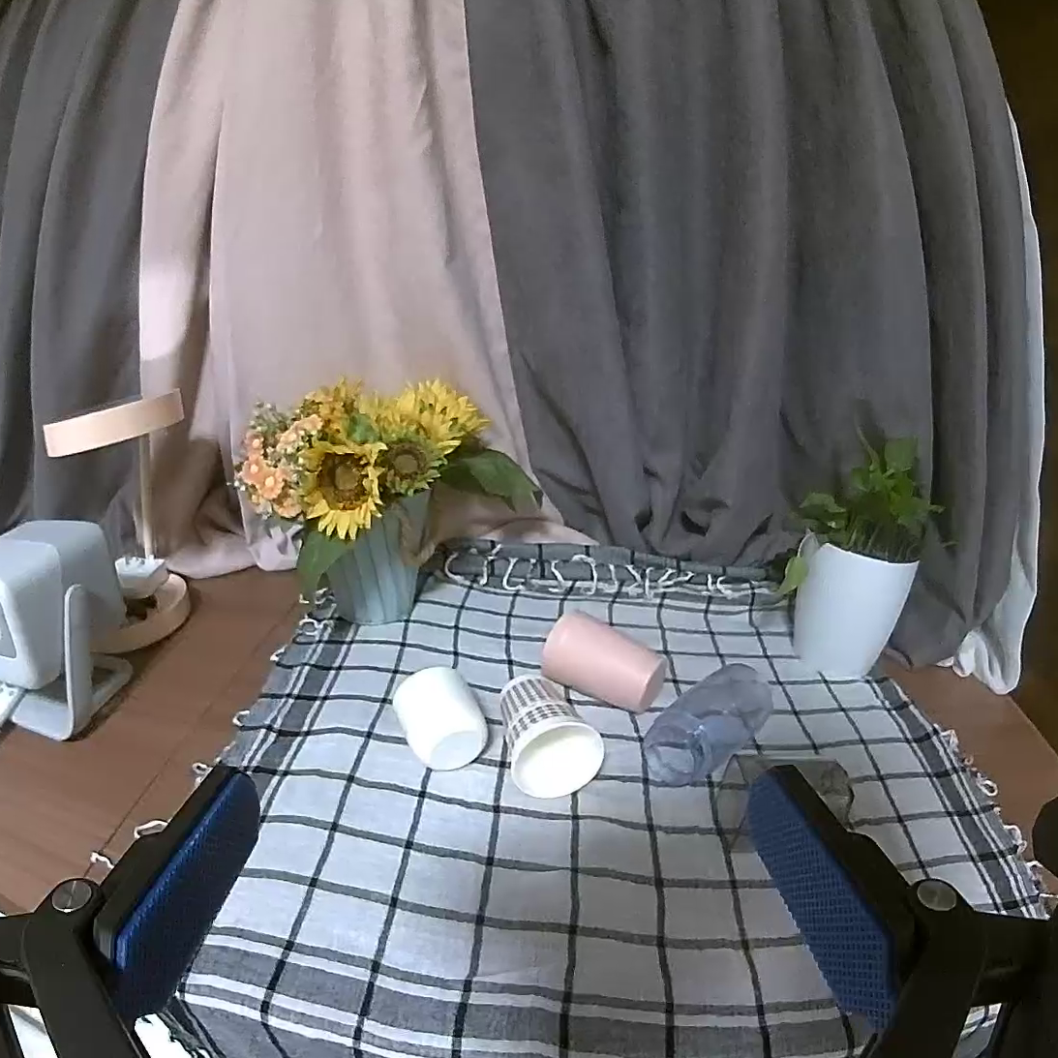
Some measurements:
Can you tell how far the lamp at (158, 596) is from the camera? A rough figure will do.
About 67 centimeters from the camera.
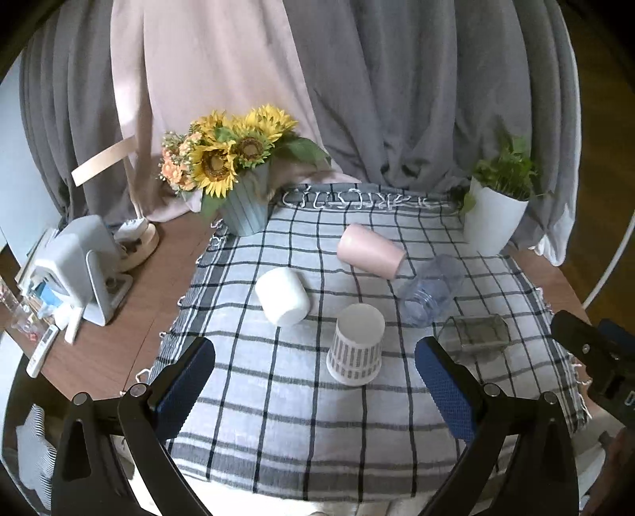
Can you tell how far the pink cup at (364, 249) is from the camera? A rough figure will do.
About 39 centimeters from the camera.
